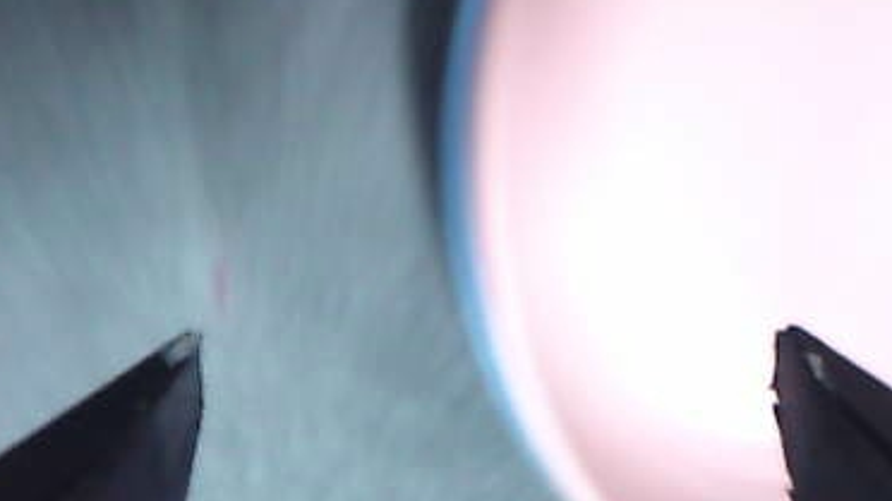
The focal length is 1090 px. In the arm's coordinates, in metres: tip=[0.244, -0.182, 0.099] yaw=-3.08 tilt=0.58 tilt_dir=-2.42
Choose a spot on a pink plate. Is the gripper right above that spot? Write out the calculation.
Pink plate: at (833, 128)
Going straight down, the gripper lands at: (299, 270)
Error right in the image: about 0.112 m
Error up in the image: about 0.023 m
Image right, in the arm's axes = (cos(yaw), sin(yaw)) = (cos(-3.08), sin(-3.08)) = (-0.998, -0.062)
Image up, in the arm's axes = (-sin(yaw), cos(yaw)) = (0.062, -0.998)
Move = error right * image right + error up * image up = 0.112 * (-0.998, -0.062) + 0.023 * (0.062, -0.998) = (-0.110, -0.030) m
Goal = tip + move = (0.244, -0.182) + (-0.110, -0.030) = (0.134, -0.212) m
Length of the move = sqrt((-0.110)^2 + (-0.030)^2) = 0.114 m
Lined up (within 0.02 m)? 0.114 >= 0.02, so no
